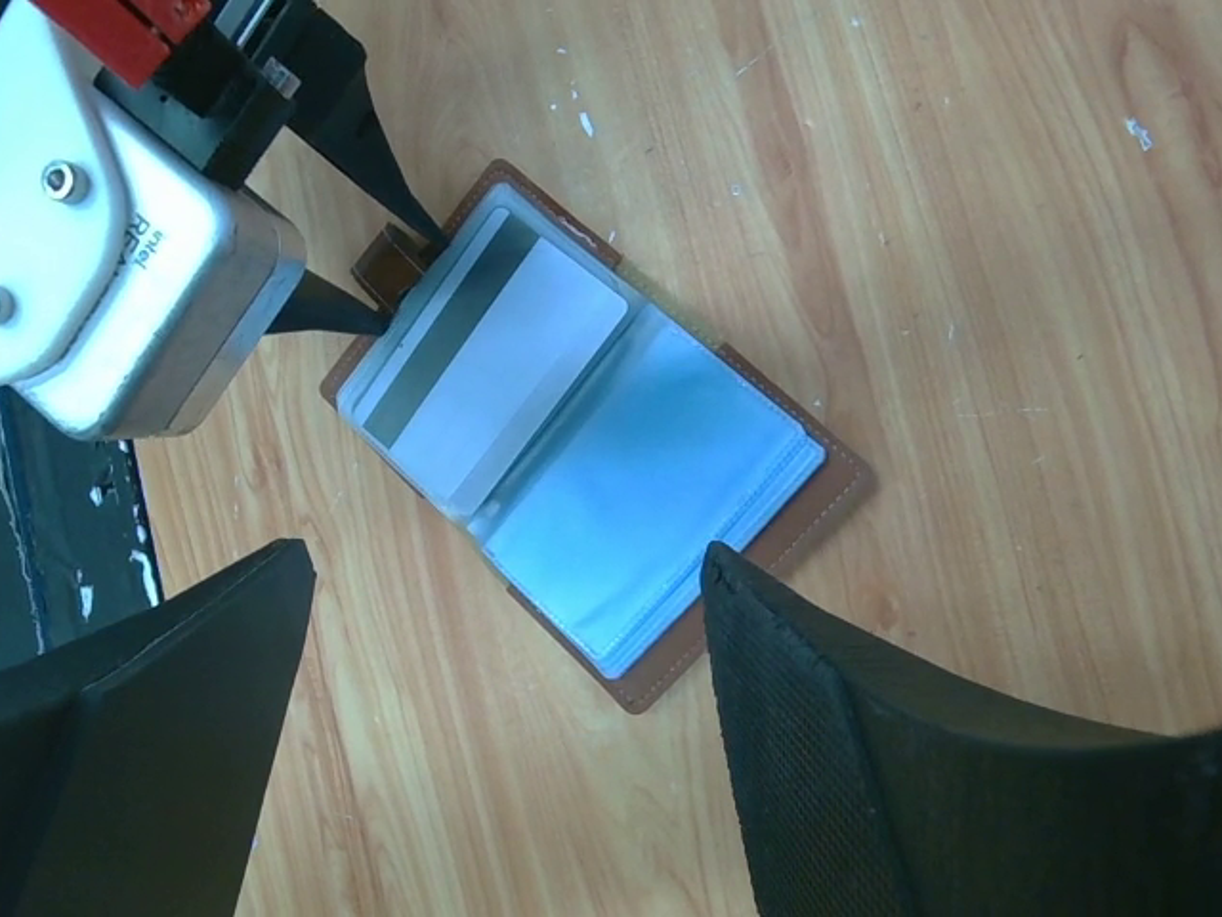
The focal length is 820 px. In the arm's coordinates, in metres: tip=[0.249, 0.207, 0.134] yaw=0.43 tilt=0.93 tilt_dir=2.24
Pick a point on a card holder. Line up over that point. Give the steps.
Card holder: pixel (634, 644)
Spot straight below the gripper: (618, 527)
Gap right in the image ≈ 0.005 m
Gap up in the image ≈ -0.035 m
Image right, in the arm's axes = (cos(yaw), sin(yaw)) = (cos(0.43), sin(0.43)) = (0.909, 0.417)
Image up, in the arm's axes = (-sin(yaw), cos(yaw)) = (-0.417, 0.909)
Move = gap right × image right + gap up × image up = 0.005 × (0.909, 0.417) + (-0.035) × (-0.417, 0.909) = (0.019, -0.030) m
Goal = tip + move = (0.249, 0.207) + (0.019, -0.030) = (0.268, 0.177) m
Length of the move = √(0.019² + (-0.030)²) = 0.036 m
Lined up already (within 0.02 m)? 0.036 ≥ 0.02, so no
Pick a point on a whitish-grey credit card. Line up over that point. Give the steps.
Whitish-grey credit card: pixel (516, 323)
Spot straight below the gripper: (618, 527)
Gap right in the image ≈ -0.033 m
Gap up in the image ≈ 0.063 m
Image right, in the arm's axes = (cos(yaw), sin(yaw)) = (cos(0.43), sin(0.43)) = (0.909, 0.417)
Image up, in the arm's axes = (-sin(yaw), cos(yaw)) = (-0.417, 0.909)
Move = gap right × image right + gap up × image up = -0.033 × (0.909, 0.417) + 0.063 × (-0.417, 0.909) = (-0.056, 0.044) m
Goal = tip + move = (0.249, 0.207) + (-0.056, 0.044) = (0.193, 0.251) m
Length of the move = √((-0.056)² + 0.044²) = 0.071 m
Lined up already (within 0.02 m)? 0.071 ≥ 0.02, so no
